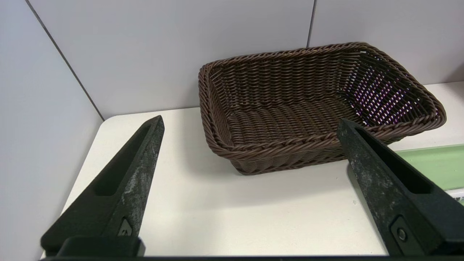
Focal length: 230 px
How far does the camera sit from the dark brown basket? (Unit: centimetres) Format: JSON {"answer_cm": 25.8}
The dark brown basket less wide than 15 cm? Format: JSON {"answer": false}
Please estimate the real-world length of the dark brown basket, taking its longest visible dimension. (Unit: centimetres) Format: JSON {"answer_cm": 29.6}
